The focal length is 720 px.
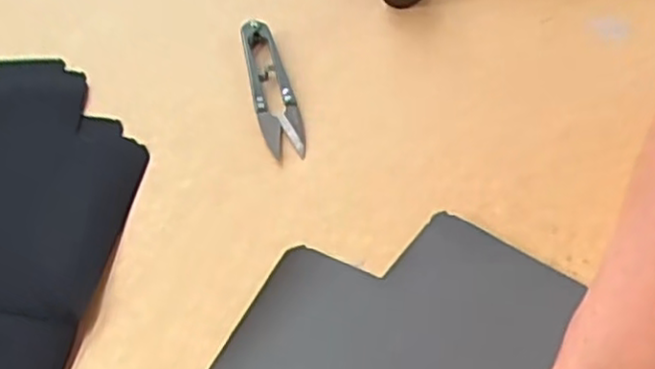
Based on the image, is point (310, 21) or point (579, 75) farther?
point (310, 21)

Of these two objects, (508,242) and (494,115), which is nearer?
(508,242)

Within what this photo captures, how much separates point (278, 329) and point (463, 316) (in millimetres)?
81

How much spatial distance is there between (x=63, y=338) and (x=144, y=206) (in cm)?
7.8

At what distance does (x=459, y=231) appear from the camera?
0.334m

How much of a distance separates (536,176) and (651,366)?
13.1 centimetres

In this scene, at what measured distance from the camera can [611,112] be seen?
0.371 metres

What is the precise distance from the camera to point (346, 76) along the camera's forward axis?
0.410 meters

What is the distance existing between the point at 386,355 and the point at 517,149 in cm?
13.3

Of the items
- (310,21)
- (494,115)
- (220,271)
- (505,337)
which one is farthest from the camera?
(310,21)

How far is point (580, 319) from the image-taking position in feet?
0.861

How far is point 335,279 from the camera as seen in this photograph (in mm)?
328

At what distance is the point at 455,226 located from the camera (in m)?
0.336

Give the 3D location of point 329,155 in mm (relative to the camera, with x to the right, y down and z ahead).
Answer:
(1, -15, 375)

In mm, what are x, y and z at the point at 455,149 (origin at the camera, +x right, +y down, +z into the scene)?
(66, -18, 372)

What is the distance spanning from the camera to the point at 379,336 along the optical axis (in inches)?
12.13

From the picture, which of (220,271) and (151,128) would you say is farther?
(151,128)

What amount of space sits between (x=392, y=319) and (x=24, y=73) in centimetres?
27.3

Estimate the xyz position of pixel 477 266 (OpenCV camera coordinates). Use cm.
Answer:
(6.7, 3.7, 32.3)

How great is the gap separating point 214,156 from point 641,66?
232mm

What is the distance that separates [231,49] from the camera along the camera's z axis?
0.431 metres

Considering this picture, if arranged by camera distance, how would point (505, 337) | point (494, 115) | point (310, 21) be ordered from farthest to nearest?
point (310, 21) > point (494, 115) > point (505, 337)

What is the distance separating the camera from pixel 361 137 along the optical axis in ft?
1.233
